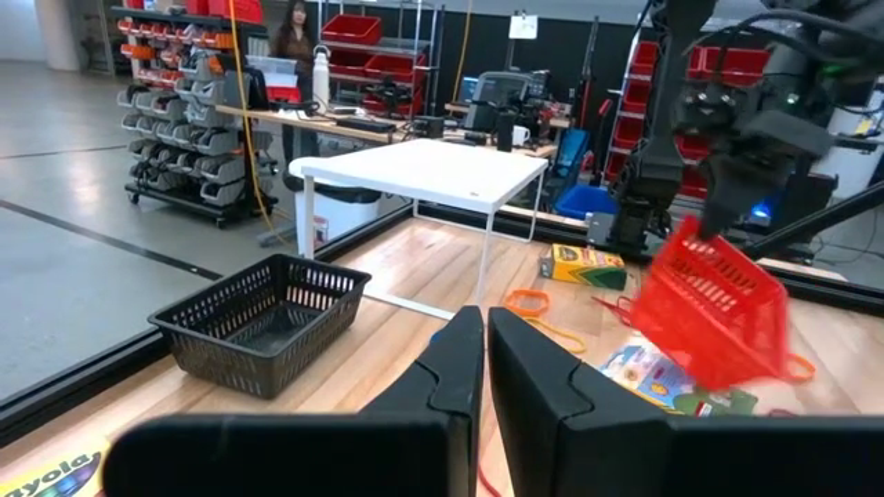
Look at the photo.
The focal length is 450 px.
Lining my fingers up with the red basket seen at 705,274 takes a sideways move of 23.9 cm right.
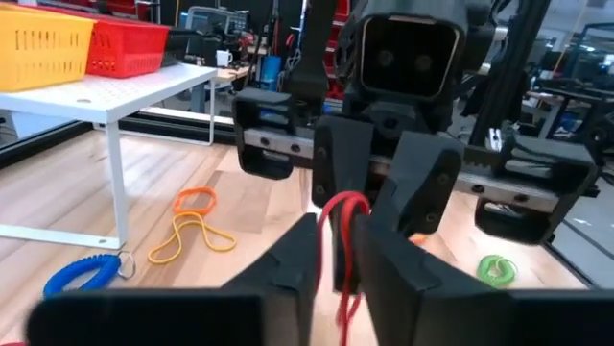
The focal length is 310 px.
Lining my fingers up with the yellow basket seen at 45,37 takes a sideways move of 22.4 cm left.
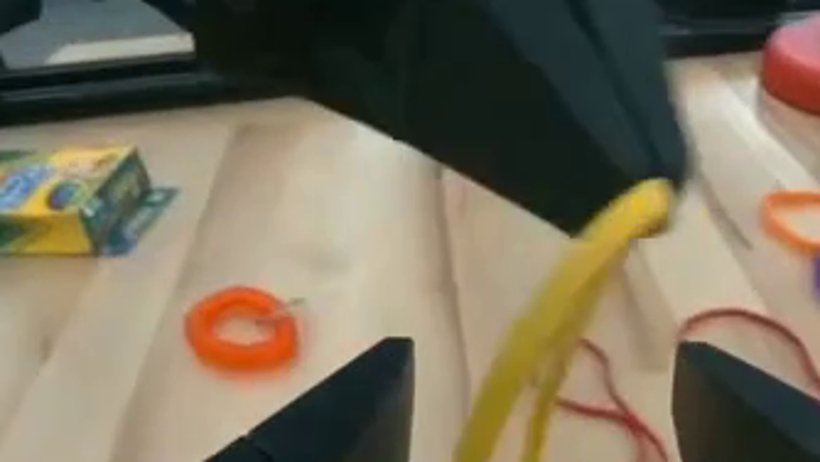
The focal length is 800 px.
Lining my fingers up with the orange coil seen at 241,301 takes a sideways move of 12.5 cm left.
